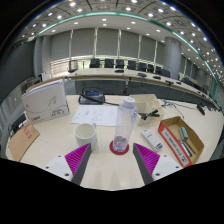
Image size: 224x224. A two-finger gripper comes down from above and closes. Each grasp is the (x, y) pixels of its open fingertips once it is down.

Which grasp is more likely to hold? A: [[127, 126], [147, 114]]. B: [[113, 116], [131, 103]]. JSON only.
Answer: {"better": "B", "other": "misses"}

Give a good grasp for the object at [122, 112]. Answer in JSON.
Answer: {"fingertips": [[114, 115], [135, 106]]}

